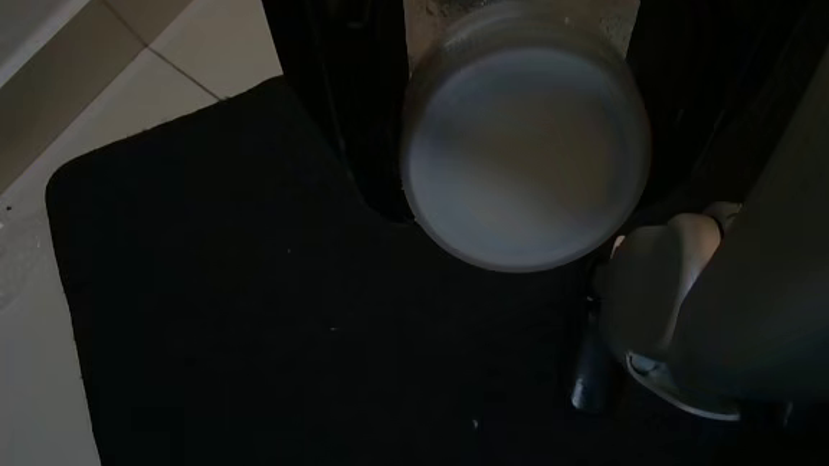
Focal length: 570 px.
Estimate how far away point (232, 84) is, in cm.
73.1
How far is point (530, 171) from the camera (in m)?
0.081
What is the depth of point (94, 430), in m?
0.565
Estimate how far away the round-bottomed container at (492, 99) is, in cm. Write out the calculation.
Actual size: about 3.2 cm
Edges: (405, 99), (641, 99)
Size in pixels = 641 - 405 = 236 px
Depth = focal length * actual size / size in pixels = 570 * 3.2 / 236 = 7.7 cm
